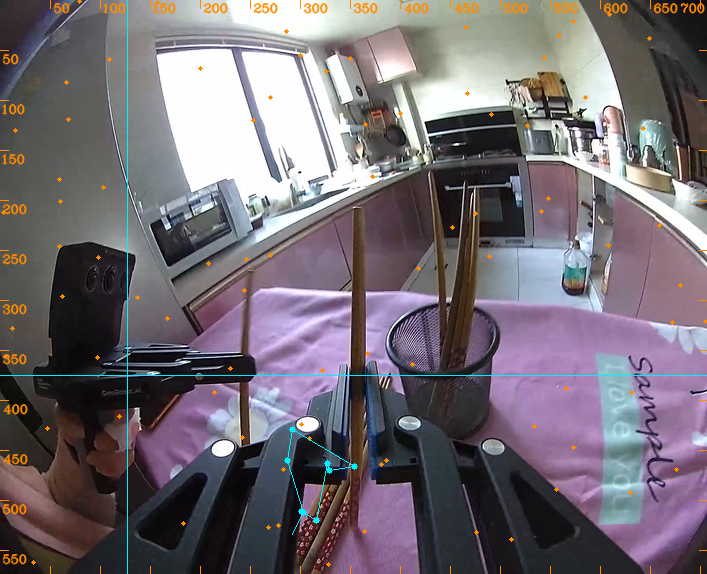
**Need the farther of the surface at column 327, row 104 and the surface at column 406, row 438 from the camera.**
surface at column 327, row 104

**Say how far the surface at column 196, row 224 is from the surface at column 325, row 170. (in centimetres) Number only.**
171.2

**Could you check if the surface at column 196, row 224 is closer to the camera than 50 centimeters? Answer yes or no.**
no

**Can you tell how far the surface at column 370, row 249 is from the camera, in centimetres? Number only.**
143.3

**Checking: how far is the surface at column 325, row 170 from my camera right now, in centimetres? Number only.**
219.8

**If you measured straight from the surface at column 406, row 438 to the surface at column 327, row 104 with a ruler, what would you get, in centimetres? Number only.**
258.0

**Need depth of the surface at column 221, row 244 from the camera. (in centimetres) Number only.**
87.5

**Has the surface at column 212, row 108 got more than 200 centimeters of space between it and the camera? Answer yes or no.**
no

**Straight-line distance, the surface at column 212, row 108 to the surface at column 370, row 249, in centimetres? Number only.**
135.9

